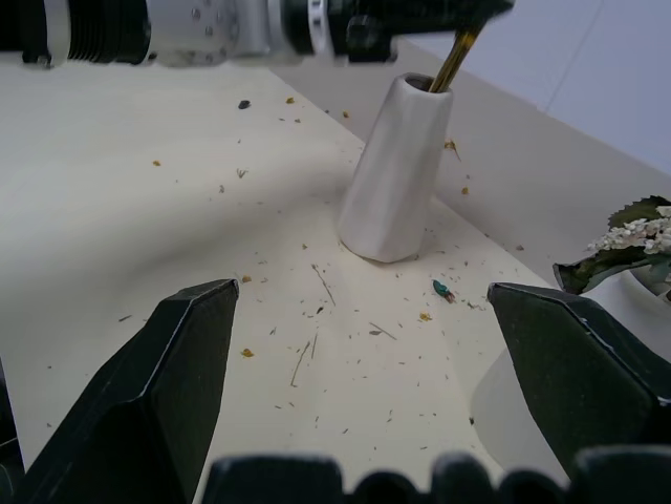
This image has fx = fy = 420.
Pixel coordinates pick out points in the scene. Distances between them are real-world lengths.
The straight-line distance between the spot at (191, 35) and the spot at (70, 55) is 64 mm.
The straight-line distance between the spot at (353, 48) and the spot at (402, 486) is 257 mm.
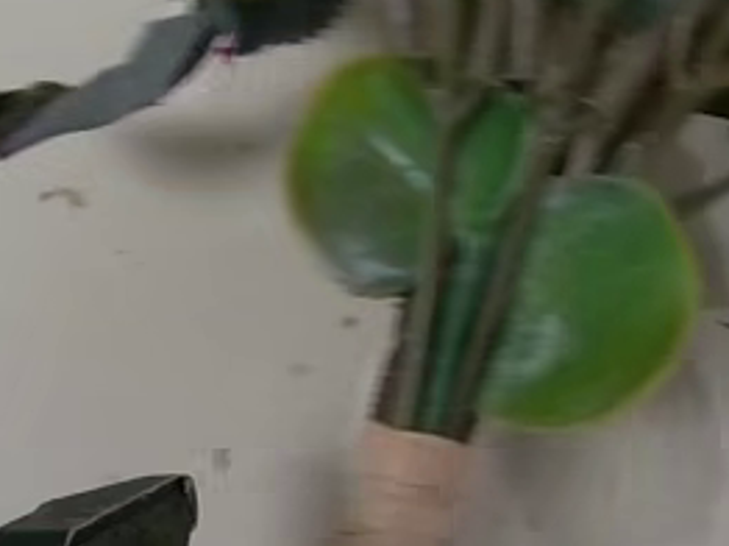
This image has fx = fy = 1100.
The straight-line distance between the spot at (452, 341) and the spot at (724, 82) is 54 mm.
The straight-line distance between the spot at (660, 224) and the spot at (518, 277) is 19 mm.
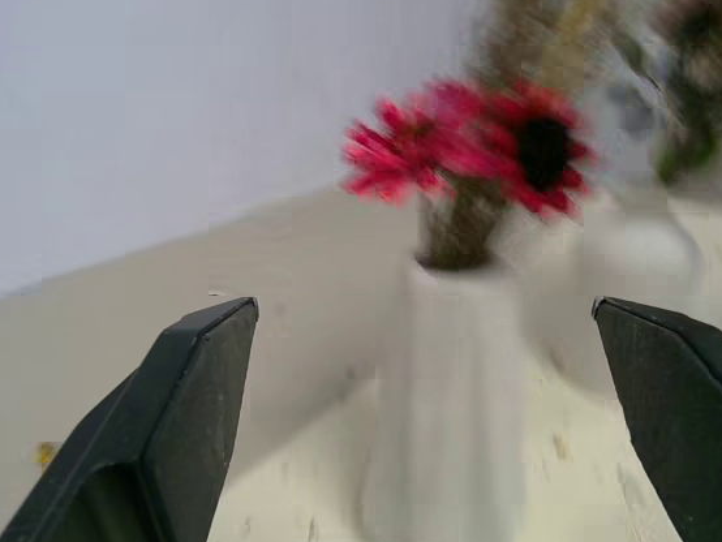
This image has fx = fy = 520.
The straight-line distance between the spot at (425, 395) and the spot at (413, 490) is 50 mm.
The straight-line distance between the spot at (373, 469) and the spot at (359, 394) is 119 mm.
